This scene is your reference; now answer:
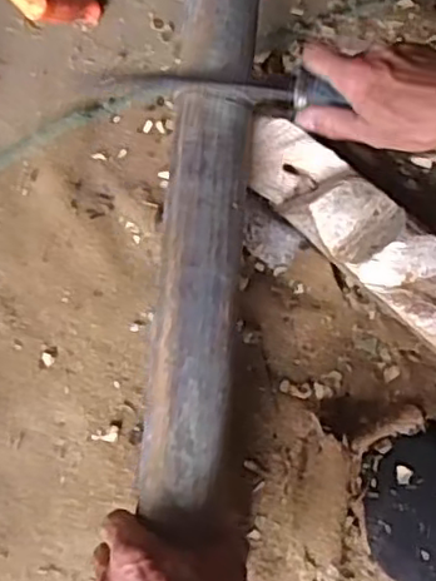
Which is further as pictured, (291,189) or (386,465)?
(291,189)

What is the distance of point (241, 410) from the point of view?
0.637 meters

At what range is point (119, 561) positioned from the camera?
518mm

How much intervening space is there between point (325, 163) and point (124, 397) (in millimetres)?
264

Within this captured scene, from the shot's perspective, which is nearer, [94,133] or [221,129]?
[221,129]

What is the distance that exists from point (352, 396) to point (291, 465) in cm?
7.3

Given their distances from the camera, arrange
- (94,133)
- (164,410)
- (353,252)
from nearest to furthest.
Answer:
1. (164,410)
2. (353,252)
3. (94,133)

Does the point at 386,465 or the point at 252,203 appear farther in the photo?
the point at 252,203

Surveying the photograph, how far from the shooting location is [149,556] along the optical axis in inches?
20.30

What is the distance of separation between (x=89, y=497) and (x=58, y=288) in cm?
18.0

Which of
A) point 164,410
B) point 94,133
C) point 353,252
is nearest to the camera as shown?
point 164,410

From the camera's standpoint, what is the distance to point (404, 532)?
22.69 inches

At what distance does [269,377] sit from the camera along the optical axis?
647 millimetres

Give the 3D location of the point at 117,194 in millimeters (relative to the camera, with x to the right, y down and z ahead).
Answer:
(-92, -90, 715)

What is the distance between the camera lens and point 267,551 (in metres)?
0.605

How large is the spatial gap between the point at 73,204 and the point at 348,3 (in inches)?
13.69

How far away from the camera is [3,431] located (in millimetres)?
659

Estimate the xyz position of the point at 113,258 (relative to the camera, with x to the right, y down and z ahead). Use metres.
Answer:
(-0.092, -0.030, 0.700)

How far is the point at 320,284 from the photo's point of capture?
664 mm

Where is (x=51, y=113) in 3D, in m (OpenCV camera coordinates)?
(-0.162, -0.176, 0.760)

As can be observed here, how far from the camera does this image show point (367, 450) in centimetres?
60.5

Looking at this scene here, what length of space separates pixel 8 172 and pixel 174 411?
0.309 m

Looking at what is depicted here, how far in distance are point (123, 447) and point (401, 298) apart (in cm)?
25.6
